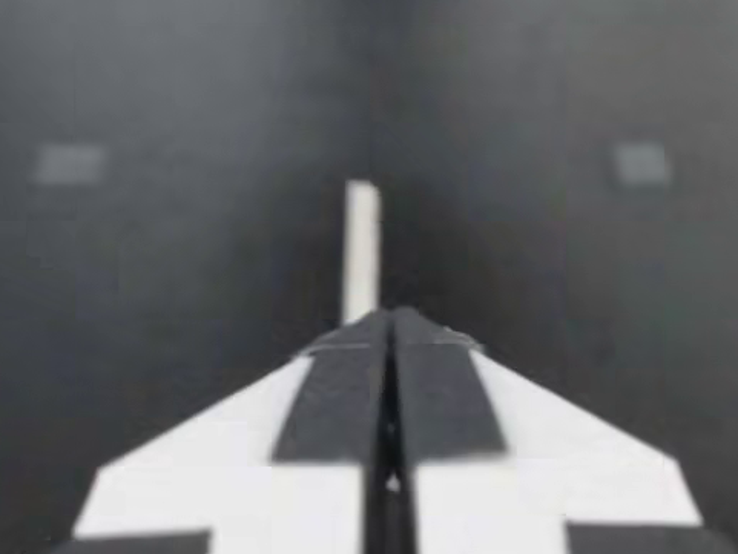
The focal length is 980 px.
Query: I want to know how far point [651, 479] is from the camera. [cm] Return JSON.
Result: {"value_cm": 6.8}
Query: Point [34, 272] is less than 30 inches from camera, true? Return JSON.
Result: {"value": true}
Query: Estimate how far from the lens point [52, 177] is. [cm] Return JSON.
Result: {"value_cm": 37.1}
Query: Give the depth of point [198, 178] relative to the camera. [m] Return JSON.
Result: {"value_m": 0.370}
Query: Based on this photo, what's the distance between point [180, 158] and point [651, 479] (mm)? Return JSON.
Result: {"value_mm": 327}
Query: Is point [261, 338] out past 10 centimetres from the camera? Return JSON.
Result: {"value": true}
